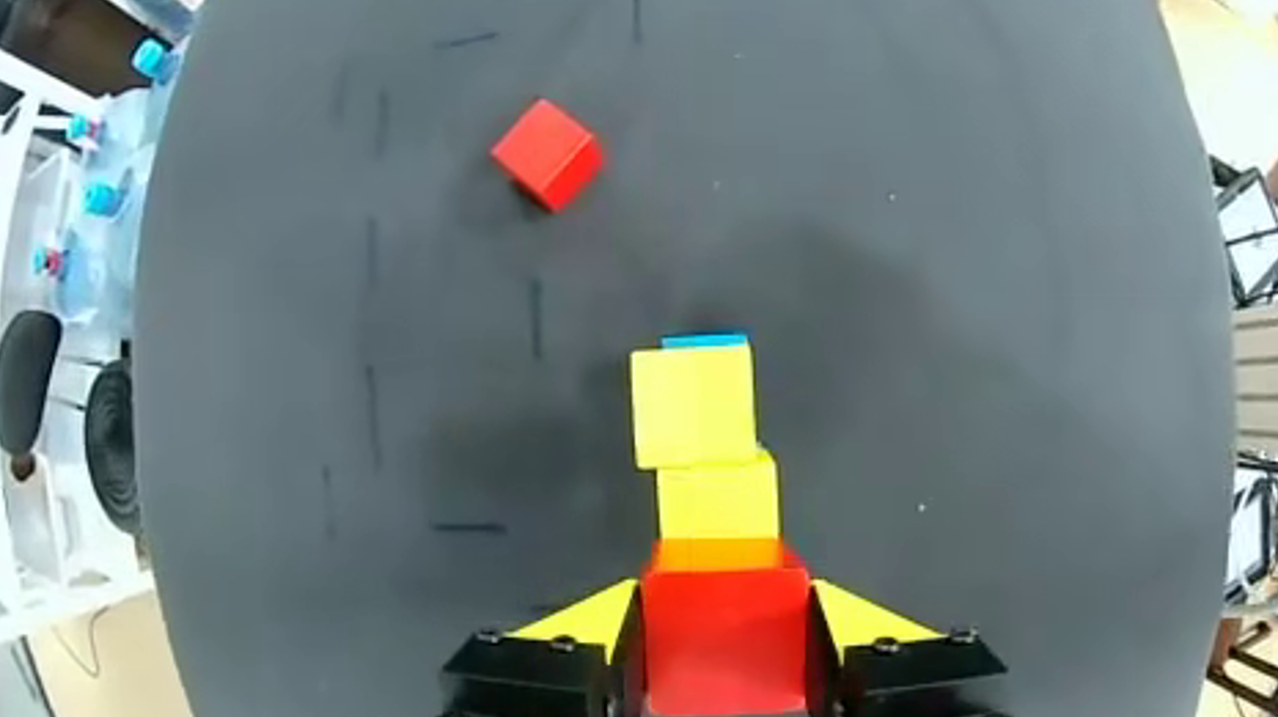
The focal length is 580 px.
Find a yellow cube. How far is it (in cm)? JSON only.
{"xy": [691, 391], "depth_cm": 14.5}
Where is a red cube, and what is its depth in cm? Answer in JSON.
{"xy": [551, 152], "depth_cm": 20.7}
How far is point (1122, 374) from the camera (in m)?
0.241
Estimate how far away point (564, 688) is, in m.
0.075
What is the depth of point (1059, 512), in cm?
23.7
